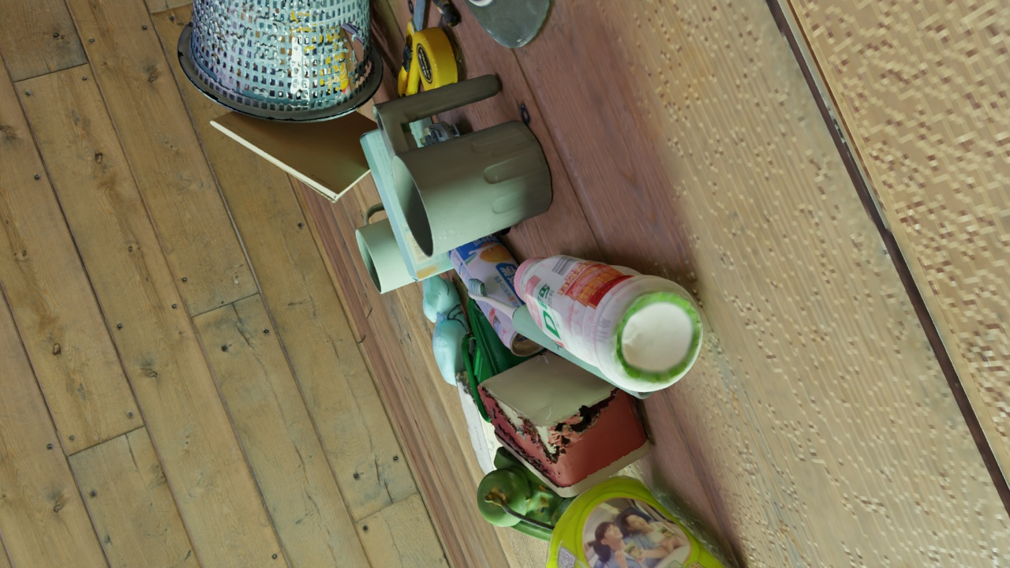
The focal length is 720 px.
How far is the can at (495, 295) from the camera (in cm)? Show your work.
Edge pixels: (473, 241), (536, 354)
Real size across the view ≈ 12.2 cm
Apparent size = √((536 - 473)² + (354 - 241)²) = 129 px
Distance from the camera = focal length × real size / apparent size = 720 × 12.2 / 129 = 68.1 cm
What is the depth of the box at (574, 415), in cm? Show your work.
Edge pixels: (527, 360), (597, 483)
Real size across the view ≈ 12.0 cm
Apparent size = √((597 - 527)² + (483 - 360)²) = 142 px
Distance from the camera = focal length × real size / apparent size = 720 × 12.0 / 142 = 60.8 cm
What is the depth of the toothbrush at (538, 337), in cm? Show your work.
Edge pixels: (475, 287), (634, 396)
Real size across the view ≈ 15.4 cm
Apparent size = √((634 - 475)² + (396 - 287)²) = 193 px
Distance from the camera = focal length × real size / apparent size = 720 × 15.4 / 193 = 57.5 cm
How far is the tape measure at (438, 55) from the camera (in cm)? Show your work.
Edge pixels: (427, 28), (443, 86)
Real size across the view ≈ 5.4 cm
Apparent size = √((443 - 427)² + (86 - 28)²) = 60 px
Distance from the camera = focal length × real size / apparent size = 720 × 5.4 / 60 = 64.8 cm
